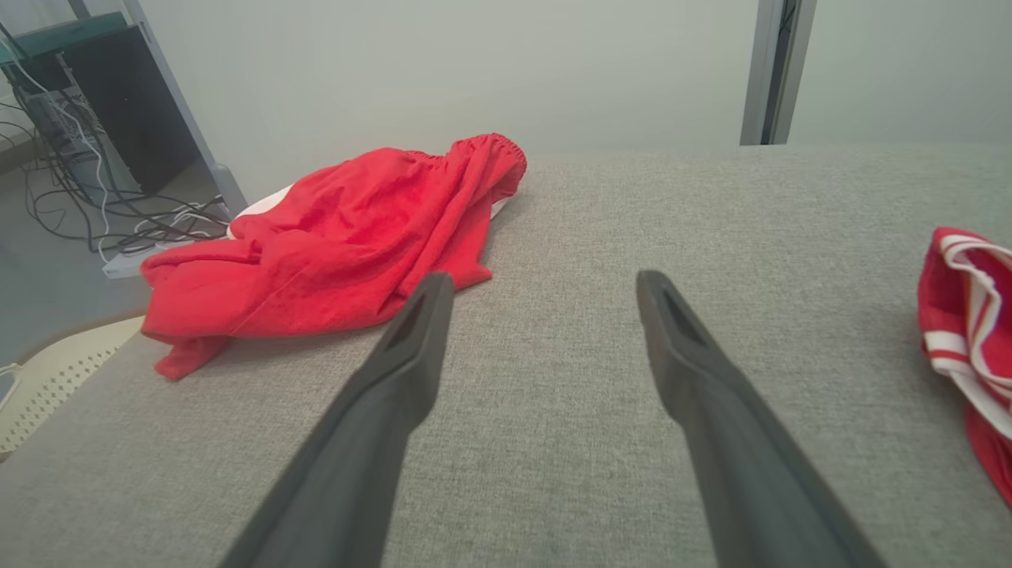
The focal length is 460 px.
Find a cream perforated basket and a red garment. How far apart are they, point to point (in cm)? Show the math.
Cream perforated basket: at (61, 361), depth ≈ 64.5 cm
Red garment: at (379, 221), depth ≈ 28.5 cm
Offset in the image plane ≈ 64.5 cm
Depth offset = 64.5 - 28.5 = 36.0 cm
Distance = √(offset in the image plane² + depth offset²) = √(64.5² + 36.0²) = 73.9 cm
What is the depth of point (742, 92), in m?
0.649
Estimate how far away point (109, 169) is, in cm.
128.2
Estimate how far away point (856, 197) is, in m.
0.306
